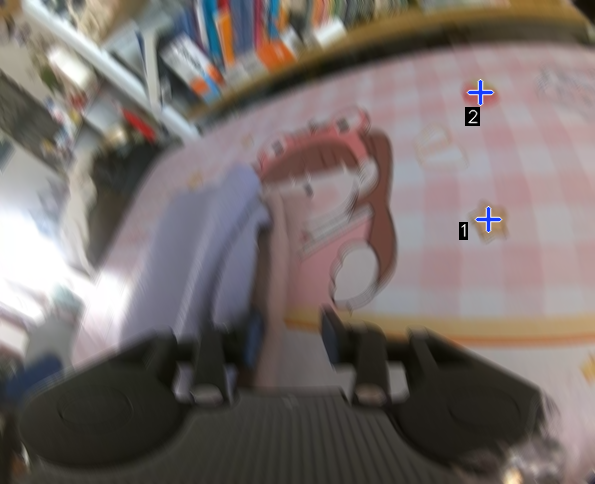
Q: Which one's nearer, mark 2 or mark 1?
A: Mark 1
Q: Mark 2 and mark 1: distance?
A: 0.139 m
